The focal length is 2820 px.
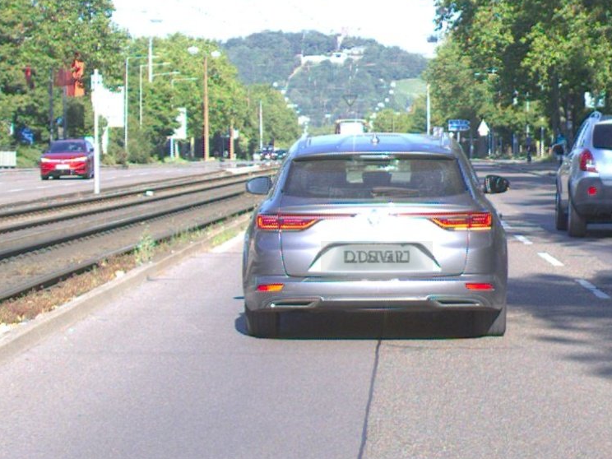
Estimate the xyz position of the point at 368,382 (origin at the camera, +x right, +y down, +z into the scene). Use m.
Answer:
(0.36, 0.88, 16.28)

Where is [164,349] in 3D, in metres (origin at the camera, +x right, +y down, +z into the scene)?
(-0.93, 0.79, 18.75)

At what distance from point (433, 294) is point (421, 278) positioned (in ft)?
0.42

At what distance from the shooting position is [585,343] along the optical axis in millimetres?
19302

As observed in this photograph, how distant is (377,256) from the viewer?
18.5 metres

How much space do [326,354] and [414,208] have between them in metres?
1.12

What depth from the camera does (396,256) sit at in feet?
60.7

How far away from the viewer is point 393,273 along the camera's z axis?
18.4 metres

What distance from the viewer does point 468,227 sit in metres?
18.4

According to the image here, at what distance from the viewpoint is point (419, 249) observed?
18.3m

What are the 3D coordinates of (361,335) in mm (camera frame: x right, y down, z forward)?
(388, 737, 19751)

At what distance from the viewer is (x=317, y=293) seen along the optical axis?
18.3 meters

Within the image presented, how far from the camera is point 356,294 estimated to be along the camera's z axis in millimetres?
18320

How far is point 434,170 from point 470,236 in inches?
20.7

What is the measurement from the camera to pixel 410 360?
17978 mm
